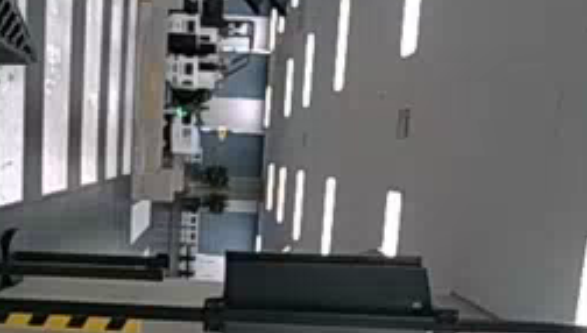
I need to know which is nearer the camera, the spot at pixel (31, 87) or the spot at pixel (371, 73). the spot at pixel (31, 87)
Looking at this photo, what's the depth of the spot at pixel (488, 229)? about 3.14 metres
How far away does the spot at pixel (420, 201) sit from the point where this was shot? about 4.12 metres
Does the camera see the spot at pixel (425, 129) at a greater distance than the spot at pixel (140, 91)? nope
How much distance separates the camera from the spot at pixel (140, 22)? about 6.63 metres
